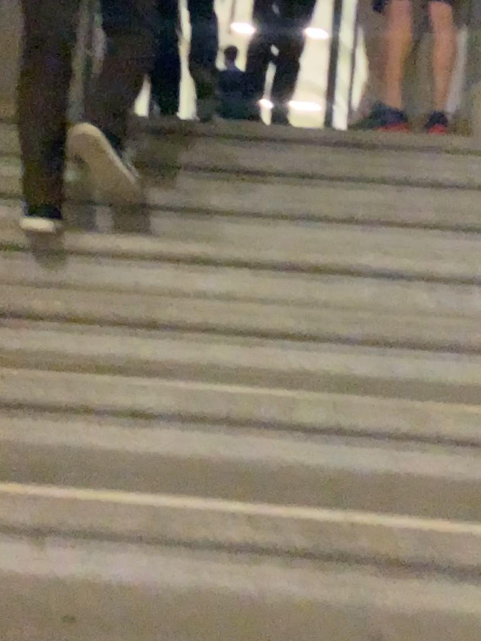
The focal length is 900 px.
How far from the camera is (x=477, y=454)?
6.57ft

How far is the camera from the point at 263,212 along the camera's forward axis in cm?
300

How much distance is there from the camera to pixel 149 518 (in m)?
1.74

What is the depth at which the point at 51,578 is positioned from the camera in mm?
1639

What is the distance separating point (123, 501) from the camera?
1.78m

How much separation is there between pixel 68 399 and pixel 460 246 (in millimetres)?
1364

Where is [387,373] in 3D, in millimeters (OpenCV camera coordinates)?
(366, 132, 2248)

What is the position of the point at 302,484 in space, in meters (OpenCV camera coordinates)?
(0.13, 0.34, 1.91)

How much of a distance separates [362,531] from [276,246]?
1.24m

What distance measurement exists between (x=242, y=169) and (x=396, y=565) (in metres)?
2.02

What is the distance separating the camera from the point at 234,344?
230cm

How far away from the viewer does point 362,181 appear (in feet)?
10.5

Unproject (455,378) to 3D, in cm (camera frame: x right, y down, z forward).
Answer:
(54, 14, 225)

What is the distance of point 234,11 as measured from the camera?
375cm

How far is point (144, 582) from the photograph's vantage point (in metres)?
1.61
